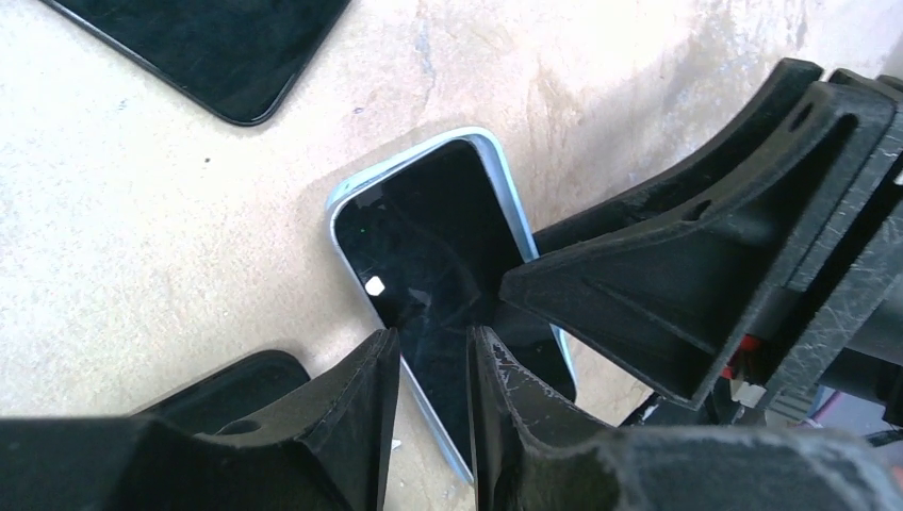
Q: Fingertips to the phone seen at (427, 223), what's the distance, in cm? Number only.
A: 5
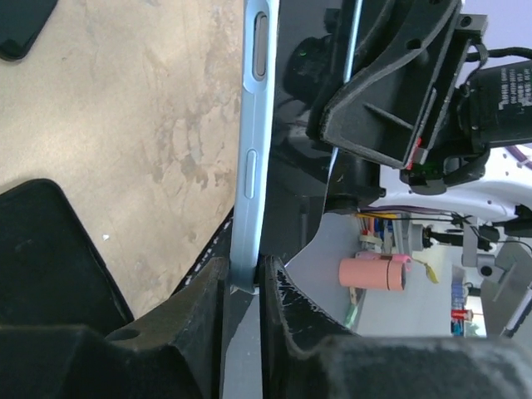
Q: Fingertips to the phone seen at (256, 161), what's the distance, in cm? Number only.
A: 5
